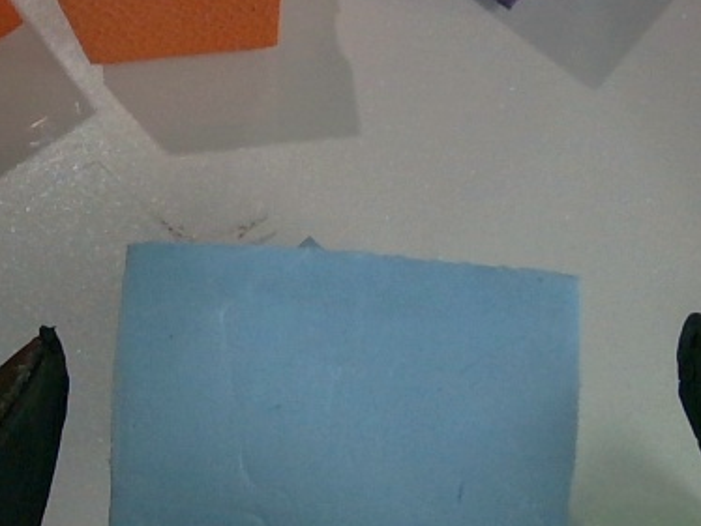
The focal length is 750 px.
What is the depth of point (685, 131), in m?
0.236
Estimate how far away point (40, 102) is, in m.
0.231
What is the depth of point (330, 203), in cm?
22.4
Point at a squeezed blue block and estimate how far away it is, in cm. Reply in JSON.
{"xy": [345, 425], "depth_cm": 8.9}
